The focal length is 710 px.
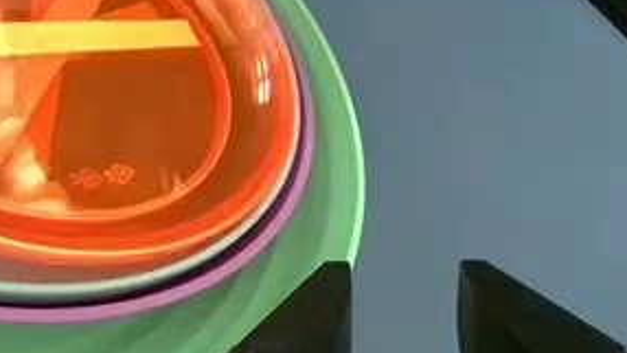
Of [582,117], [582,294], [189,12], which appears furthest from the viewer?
[582,117]

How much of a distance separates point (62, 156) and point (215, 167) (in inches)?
1.82

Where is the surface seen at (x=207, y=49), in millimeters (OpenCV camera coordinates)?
(-38, -45, 253)

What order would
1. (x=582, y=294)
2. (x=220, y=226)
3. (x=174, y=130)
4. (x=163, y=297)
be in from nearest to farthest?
(x=163, y=297)
(x=220, y=226)
(x=174, y=130)
(x=582, y=294)

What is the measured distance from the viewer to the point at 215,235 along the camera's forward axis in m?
0.199

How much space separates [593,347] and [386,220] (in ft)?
0.706

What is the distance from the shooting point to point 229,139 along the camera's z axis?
23.2 cm

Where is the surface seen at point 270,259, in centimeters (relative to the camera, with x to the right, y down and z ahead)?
(-1.3, 2.6, 22.3)

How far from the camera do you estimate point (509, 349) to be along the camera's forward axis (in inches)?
3.17

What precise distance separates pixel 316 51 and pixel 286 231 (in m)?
0.079

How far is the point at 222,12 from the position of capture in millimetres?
262

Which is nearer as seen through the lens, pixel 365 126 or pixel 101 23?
pixel 101 23

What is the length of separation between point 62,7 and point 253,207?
0.091 m

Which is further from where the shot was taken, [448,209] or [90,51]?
[448,209]

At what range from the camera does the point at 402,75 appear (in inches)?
14.10

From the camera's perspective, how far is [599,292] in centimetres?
34.3

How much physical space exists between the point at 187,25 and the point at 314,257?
97 millimetres

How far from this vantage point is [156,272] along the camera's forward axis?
0.593 ft

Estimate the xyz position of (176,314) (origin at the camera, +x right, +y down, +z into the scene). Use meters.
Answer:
(-0.039, 0.039, 0.204)

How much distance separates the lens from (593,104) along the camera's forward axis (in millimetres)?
463

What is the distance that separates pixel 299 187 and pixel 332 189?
0.016 meters

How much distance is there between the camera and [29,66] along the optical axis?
209mm

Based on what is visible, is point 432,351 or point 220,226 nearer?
point 220,226
